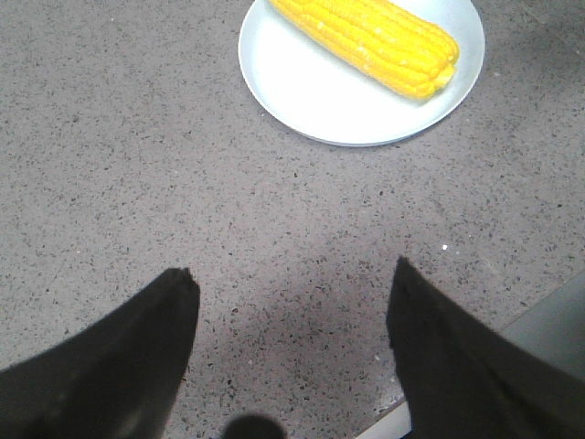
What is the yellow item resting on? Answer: The yellow corn cob is resting on a white plate.
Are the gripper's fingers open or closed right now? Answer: They are open.
Would point <484, 320> be farther from the viewpoint than point <66, 114>? Return JSON. Answer: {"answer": false}
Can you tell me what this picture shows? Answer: A gripper with two dark, blurry fingers is above a speckled grey-brown surface, with a corn cob on a white plate near the top.
What's the distance from my viewpoint to point <255, 91>? Give it in millimeters. Return JSON. Answer: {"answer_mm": 333}
Estimate depth: the corn at <366, 38>. Give it in millimeters. Return JSON. Answer: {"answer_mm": 314}
